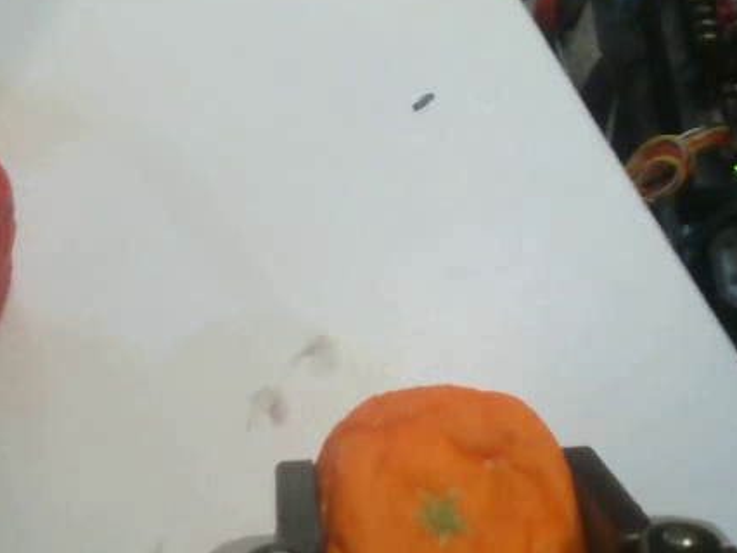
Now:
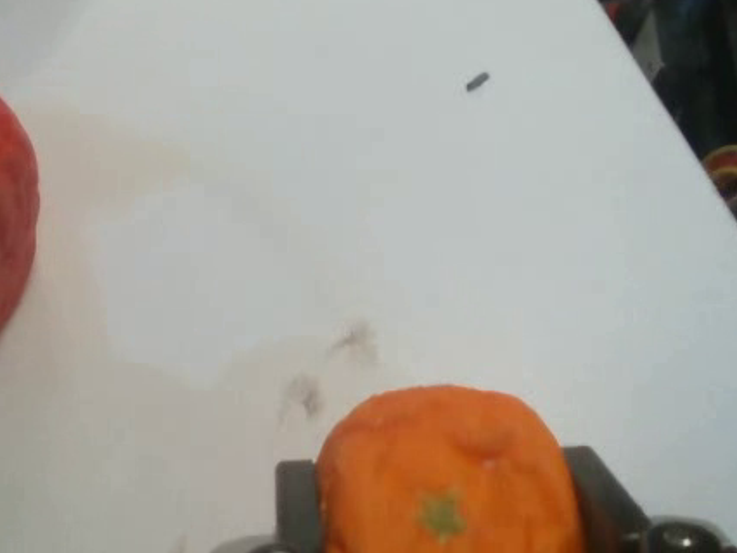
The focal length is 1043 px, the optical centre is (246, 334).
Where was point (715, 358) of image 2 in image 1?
[644, 358]
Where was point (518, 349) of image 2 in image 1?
[465, 354]
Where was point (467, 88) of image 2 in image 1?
[414, 109]
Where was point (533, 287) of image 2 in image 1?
[478, 295]
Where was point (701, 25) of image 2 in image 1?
[636, 15]
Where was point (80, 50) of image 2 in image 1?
[47, 74]
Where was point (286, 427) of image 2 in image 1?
[253, 433]
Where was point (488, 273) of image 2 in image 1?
[437, 283]
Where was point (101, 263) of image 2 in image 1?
[74, 281]
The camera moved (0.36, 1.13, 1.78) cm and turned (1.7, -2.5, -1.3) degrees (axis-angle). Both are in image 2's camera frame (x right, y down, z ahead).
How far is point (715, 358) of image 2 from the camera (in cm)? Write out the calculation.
Same point in image 1: (644, 358)
Lens distortion: small
Without the rotation = (644, 358) rotated by (-1.7, 2.5, 1.3) degrees = (697, 399)
Shift in y = 399 − 358 = 41 px
Pixels from centre = 399 − 334 = 65 px
Depth = (focal length × move down − pixels from centre × move ahead) ÷ shift = (1043 × 1.13 − 65 × 1.78) ÷ 41 = (1178.59 − 115.7) ÷ 41 = 1062.89 ÷ 41 = 25.9 cm
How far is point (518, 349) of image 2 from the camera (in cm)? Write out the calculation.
Same point in image 1: (465, 354)
Lens distortion: small
Without the rotation = (465, 354) rotated by (-1.7, 2.5, 1.3) degrees = (512, 391)
Shift in y = 391 − 349 = 42 px
Pixels from centre = 391 − 334 = 57 px
Depth = (focal length × move down − pixels from centre × move ahead) ÷ shift = (1043 × 1.13 − 57 × 1.78) ÷ 42 = (1178.59 − 101.46) ÷ 42 = 1077.13 ÷ 42 = 25.6 cm
